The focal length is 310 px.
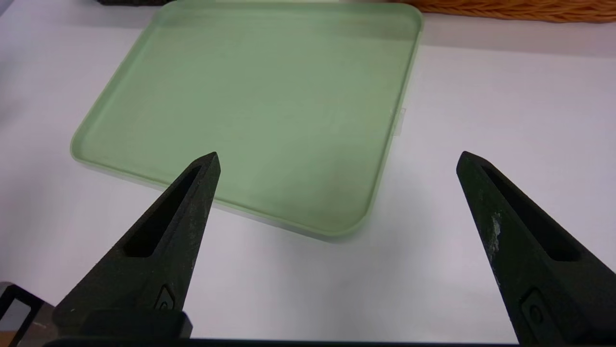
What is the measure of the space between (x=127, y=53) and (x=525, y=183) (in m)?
0.516

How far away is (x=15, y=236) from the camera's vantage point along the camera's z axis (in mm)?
360

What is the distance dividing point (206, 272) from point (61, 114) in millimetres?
343

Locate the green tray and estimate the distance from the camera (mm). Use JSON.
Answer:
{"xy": [249, 96], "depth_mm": 353}

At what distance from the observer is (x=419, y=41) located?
324 mm

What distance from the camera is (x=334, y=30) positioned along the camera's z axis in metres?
0.362

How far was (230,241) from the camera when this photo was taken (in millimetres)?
288

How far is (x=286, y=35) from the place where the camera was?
379mm

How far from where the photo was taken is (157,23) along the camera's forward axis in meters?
0.458

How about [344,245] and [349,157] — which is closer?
[344,245]

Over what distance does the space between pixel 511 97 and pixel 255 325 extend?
29.5cm

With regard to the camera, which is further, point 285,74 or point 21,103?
point 21,103

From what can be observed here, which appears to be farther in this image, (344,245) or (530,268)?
(344,245)

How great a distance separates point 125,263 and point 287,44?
0.351 m

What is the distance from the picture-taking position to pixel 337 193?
0.279 metres

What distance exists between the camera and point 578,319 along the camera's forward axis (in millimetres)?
60

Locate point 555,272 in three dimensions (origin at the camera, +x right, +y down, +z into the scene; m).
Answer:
(0.054, 0.021, 0.068)

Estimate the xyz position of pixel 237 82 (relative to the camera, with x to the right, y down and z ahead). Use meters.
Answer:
(-0.086, -0.110, 0.367)
